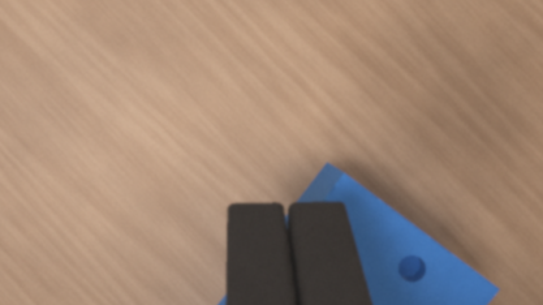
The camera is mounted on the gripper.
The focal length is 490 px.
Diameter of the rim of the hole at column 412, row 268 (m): 0.007
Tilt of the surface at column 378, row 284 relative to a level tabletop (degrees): 0
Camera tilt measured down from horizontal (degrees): 85
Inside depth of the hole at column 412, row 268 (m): 0.005
